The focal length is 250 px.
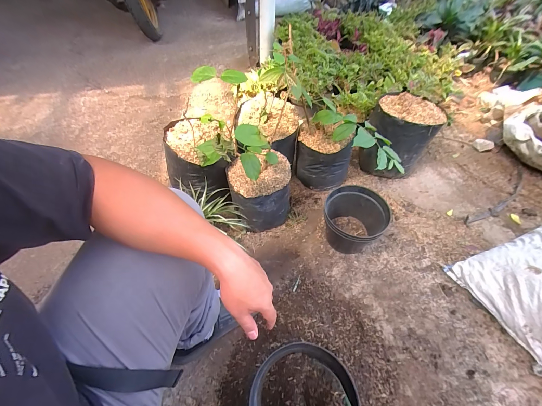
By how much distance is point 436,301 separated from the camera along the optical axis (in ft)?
2.208

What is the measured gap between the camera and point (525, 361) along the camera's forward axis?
582mm

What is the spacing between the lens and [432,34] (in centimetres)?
122.0

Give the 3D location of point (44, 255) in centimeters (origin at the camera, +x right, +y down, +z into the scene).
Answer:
(-65.9, 15.2, 74.2)

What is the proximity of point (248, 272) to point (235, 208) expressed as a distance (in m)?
0.433

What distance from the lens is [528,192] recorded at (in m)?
0.872

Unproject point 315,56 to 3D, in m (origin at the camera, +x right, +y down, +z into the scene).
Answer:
(0.188, -0.622, 1.081)

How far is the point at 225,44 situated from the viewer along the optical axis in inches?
63.75

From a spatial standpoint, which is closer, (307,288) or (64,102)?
(307,288)

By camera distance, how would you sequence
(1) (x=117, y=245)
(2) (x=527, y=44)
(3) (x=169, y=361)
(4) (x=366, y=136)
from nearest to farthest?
(1) (x=117, y=245) < (3) (x=169, y=361) < (4) (x=366, y=136) < (2) (x=527, y=44)

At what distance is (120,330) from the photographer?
329mm

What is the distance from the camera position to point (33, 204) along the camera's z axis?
0.234 metres

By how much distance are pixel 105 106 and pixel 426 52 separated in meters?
1.577

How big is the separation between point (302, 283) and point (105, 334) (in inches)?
19.79

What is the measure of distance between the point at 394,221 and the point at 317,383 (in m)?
0.583

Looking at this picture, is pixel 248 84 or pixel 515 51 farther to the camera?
pixel 515 51

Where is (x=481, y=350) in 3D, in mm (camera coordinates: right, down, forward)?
(499, 350, 602)

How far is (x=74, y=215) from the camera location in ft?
0.877

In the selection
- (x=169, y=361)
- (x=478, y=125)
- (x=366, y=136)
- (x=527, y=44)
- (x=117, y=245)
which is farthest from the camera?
(x=527, y=44)

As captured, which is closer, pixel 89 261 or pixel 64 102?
pixel 89 261

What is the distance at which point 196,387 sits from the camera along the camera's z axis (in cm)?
57.0

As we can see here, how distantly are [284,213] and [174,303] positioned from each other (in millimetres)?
475

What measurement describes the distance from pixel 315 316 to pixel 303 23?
3.972ft
